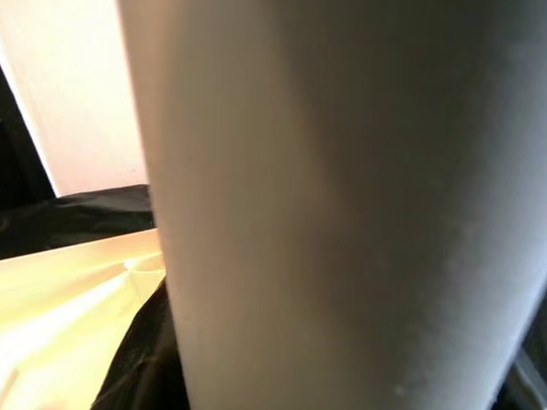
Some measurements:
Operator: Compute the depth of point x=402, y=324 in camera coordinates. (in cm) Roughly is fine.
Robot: 6 cm.
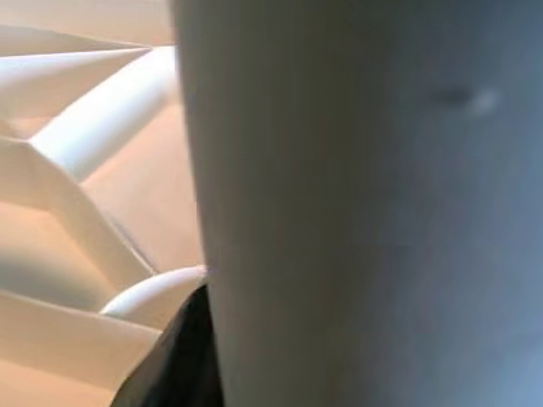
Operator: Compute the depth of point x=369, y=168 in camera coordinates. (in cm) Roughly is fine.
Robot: 5 cm.
